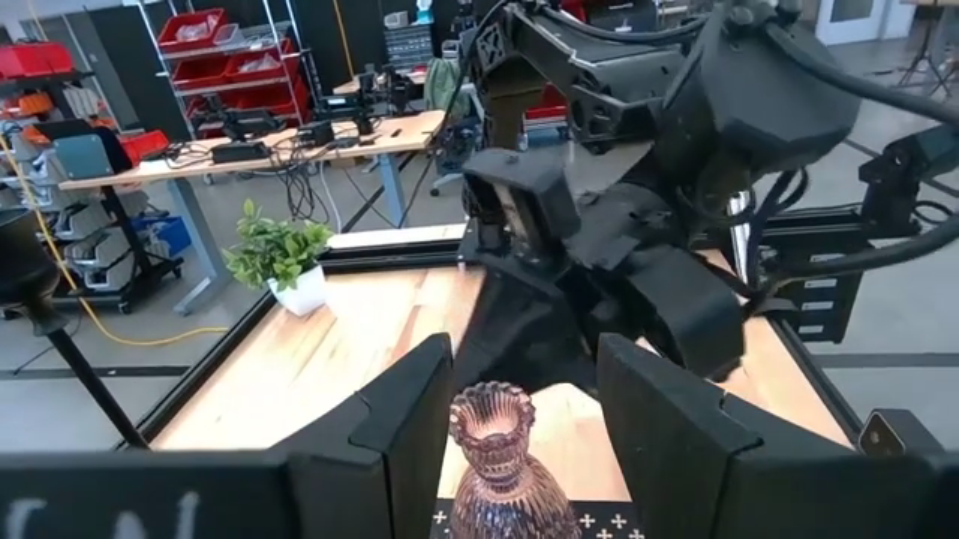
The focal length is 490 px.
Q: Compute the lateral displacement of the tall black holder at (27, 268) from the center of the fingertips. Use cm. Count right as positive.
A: -17.2
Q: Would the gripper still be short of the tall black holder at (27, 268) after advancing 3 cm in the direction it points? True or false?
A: True.
